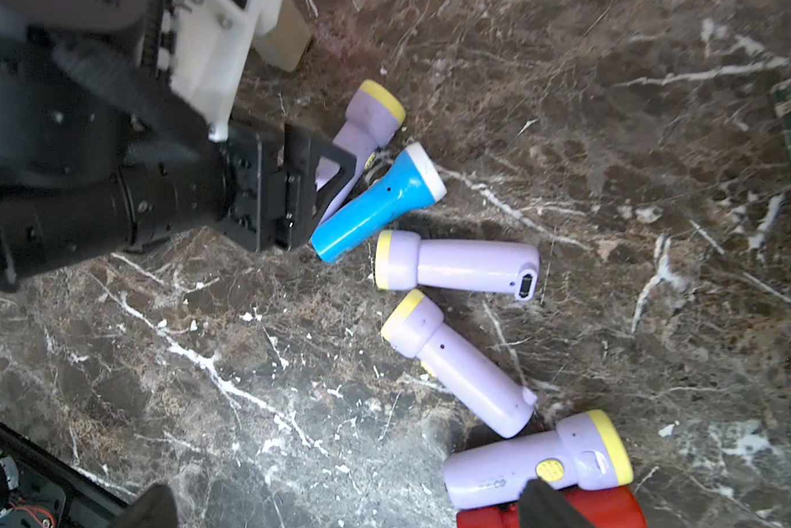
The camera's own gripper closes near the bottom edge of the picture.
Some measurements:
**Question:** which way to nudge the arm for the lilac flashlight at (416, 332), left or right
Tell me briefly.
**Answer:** Pretty sure it's right.

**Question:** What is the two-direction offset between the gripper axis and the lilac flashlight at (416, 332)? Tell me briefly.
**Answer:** It's 2.0 inches right and 2.9 inches down.

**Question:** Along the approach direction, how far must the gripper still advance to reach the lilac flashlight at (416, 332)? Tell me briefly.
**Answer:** 7.2 inches from the fingertips.

